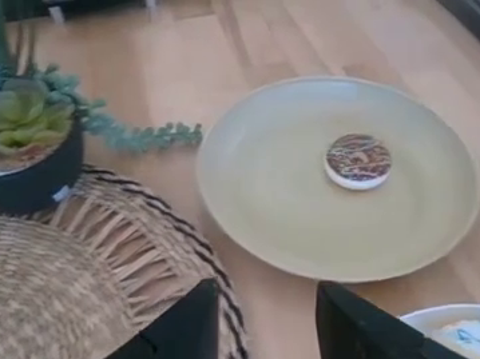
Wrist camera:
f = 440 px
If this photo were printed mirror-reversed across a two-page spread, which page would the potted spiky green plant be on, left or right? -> Right.
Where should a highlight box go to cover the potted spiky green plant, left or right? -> Left.
